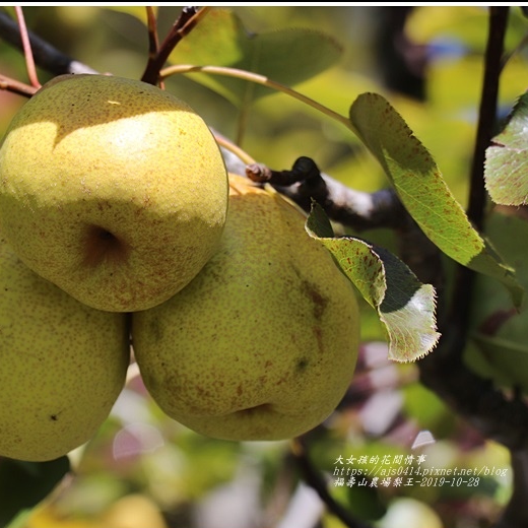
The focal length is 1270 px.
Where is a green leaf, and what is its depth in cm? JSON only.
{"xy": [425, 189], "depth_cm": 43.7}
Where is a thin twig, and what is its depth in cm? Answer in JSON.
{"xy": [256, 80], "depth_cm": 48.8}
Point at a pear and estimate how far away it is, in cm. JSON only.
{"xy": [254, 329], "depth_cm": 44.0}
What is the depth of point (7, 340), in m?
0.441
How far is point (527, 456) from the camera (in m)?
0.580
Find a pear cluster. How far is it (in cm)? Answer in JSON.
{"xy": [124, 282], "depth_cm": 42.7}
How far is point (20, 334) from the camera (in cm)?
44.3
